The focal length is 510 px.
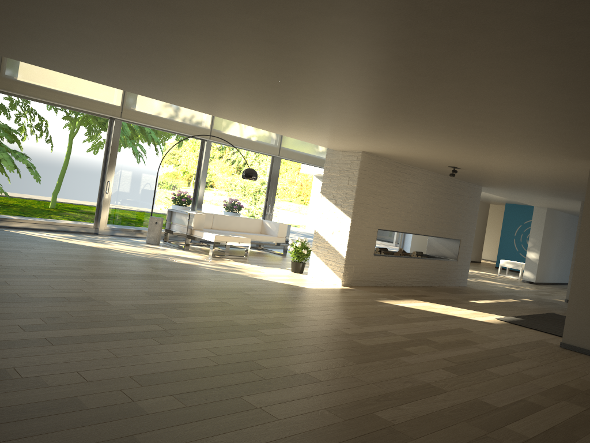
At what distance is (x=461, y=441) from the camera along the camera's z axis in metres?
2.53

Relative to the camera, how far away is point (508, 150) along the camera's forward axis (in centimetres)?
543

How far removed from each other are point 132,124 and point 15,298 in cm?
584

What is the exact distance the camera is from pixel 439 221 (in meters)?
8.94

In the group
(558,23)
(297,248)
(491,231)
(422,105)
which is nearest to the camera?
(558,23)

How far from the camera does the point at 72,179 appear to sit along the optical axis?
874cm

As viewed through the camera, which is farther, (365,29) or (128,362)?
(128,362)

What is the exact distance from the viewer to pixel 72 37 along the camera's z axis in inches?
140

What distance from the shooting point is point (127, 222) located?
9.41 metres

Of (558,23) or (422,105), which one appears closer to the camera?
(558,23)

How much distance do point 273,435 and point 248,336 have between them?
63.1 inches

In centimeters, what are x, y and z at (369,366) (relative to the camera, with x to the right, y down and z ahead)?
(52, 106, 357)

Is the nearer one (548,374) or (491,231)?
(548,374)

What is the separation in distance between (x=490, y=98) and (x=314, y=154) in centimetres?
889

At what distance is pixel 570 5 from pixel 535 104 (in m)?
1.59

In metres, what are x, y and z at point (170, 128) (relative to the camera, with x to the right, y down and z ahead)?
(-2.35, -1.63, 9.61)

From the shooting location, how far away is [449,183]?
9005mm

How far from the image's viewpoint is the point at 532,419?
301cm

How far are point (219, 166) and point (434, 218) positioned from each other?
176 inches

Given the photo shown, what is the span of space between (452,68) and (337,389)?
1.99m

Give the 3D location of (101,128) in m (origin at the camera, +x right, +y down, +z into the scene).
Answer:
(-3.40, -1.52, 8.98)

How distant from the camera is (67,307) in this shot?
154 inches

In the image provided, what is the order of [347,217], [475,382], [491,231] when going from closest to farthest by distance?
[475,382]
[347,217]
[491,231]
